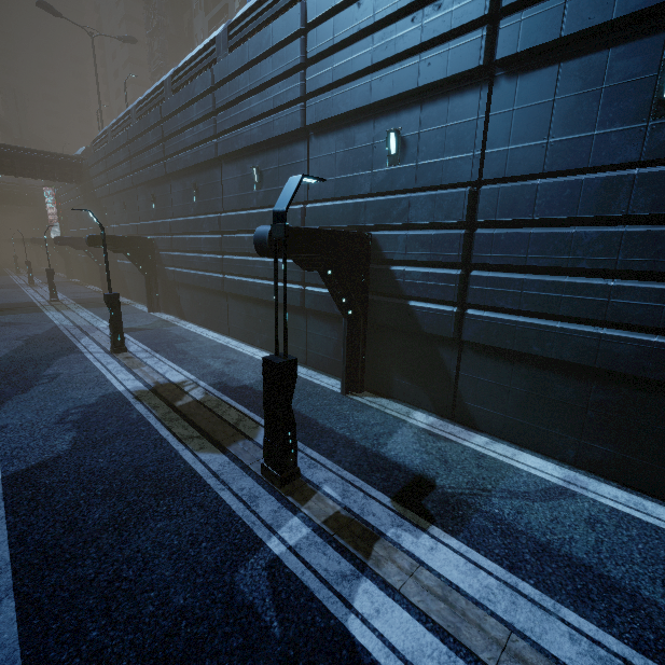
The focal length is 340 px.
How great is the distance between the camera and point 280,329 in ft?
46.8

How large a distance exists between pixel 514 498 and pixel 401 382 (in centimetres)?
440

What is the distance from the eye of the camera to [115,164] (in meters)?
25.6

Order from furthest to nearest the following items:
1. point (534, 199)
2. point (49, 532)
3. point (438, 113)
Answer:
point (438, 113) → point (534, 199) → point (49, 532)

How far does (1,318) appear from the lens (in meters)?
20.3

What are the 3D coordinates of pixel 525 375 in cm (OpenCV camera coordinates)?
(439, 98, 786)

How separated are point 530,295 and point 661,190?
2577 millimetres

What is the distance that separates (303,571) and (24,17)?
11053 centimetres

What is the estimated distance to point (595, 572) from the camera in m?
4.99

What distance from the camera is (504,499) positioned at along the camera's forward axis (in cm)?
643

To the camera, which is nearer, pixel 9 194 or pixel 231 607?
pixel 231 607

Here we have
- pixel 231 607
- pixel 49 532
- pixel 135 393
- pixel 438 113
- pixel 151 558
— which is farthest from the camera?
pixel 135 393

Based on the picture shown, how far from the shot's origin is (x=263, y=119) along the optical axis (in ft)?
42.1

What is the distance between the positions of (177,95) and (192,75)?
1198 mm

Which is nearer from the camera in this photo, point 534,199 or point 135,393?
point 534,199

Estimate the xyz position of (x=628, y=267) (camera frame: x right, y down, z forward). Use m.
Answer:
(5.29, -1.16, 6.17)

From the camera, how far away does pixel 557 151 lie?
268 inches

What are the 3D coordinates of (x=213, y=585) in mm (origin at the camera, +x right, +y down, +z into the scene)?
(-1600, 3412, 4652)

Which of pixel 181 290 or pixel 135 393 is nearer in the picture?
pixel 135 393

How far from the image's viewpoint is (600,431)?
276 inches

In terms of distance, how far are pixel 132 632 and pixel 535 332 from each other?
827 cm

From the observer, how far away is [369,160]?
9.97m

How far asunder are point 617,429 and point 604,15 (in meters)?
7.46
